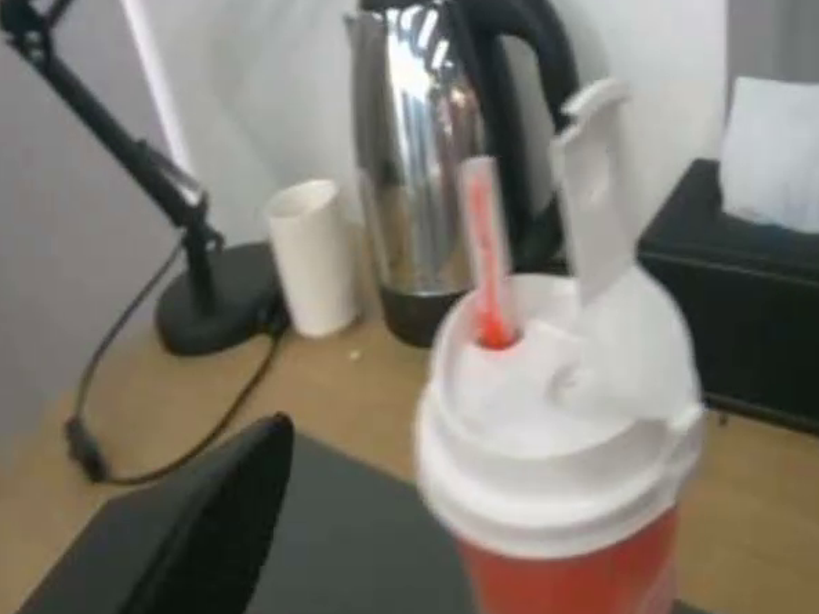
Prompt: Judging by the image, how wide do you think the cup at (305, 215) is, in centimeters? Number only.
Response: 6.8

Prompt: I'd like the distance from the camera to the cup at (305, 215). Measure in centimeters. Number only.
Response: 59.5

